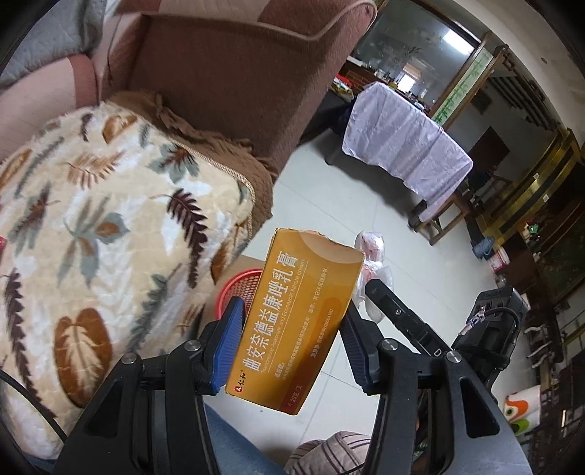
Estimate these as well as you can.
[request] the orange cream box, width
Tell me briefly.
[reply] That'd be about 4.3 cm.
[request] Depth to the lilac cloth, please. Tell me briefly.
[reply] The camera is 133.4 cm from the lilac cloth.
